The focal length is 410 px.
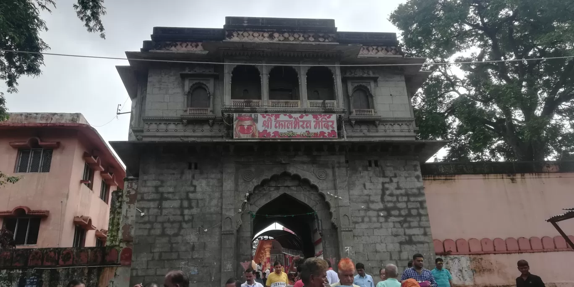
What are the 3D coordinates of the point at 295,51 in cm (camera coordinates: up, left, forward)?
(321, -30, 1430)

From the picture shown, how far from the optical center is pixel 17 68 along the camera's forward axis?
1202 centimetres

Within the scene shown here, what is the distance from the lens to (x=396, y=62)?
15109 millimetres

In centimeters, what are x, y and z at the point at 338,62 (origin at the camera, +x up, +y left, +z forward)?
(288, -182, 1451)

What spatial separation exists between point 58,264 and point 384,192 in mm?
10431

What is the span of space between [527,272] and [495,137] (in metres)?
13.6

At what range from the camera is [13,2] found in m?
10.7

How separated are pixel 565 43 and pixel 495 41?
3432mm

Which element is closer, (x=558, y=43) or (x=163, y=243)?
(x=163, y=243)

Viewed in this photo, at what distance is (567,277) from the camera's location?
1359cm

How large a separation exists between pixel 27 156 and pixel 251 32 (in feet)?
35.1

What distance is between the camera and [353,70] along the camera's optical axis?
49.5ft

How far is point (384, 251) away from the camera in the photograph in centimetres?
1268

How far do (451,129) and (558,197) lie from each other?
7.04 m

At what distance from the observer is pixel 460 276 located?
13.1m

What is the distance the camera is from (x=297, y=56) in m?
14.4

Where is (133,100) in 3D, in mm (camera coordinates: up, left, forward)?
(1687, 6015, 16031)

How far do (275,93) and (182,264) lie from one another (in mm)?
6828

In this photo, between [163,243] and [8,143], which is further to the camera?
[8,143]

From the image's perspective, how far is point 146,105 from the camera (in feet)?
45.3

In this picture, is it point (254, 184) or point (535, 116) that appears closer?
point (254, 184)
